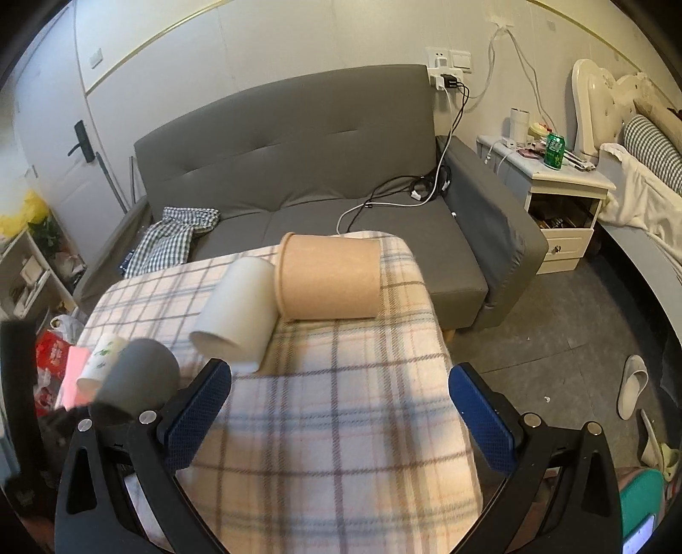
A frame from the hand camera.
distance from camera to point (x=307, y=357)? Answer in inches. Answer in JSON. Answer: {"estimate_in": 9.5}
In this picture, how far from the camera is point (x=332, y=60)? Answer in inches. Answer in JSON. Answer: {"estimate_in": 25.4}
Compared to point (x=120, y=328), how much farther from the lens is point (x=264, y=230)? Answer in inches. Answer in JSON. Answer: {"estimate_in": 19.2}
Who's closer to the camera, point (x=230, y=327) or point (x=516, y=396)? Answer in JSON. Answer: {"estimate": "point (x=230, y=327)"}
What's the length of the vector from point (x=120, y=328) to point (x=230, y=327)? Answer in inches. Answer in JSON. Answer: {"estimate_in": 11.2}
